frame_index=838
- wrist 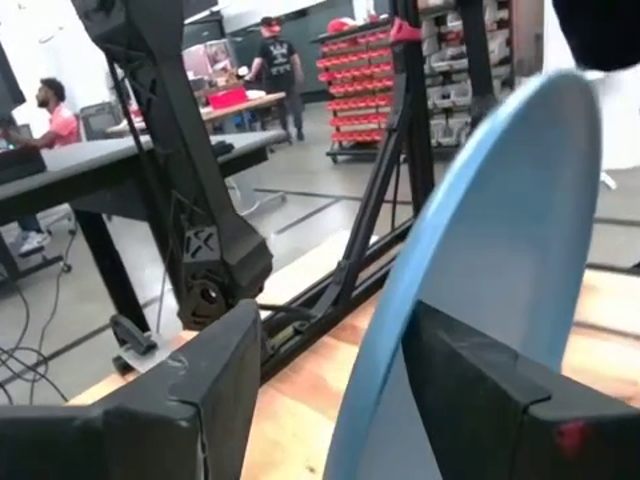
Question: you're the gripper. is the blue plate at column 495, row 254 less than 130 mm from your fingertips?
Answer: Yes.

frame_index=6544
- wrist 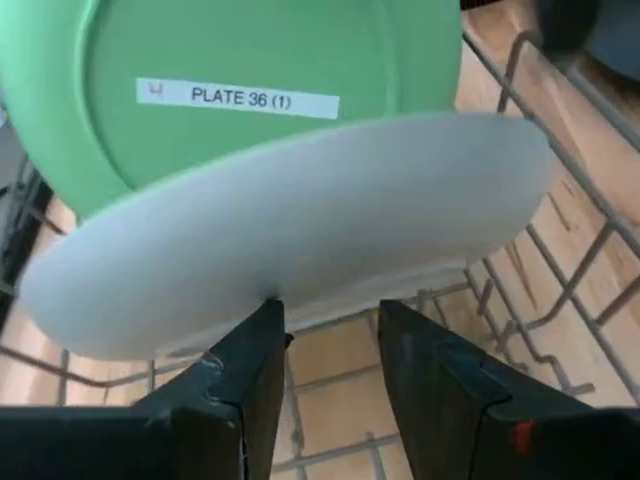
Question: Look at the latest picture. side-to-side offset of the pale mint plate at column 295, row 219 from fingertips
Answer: Left 11 mm.

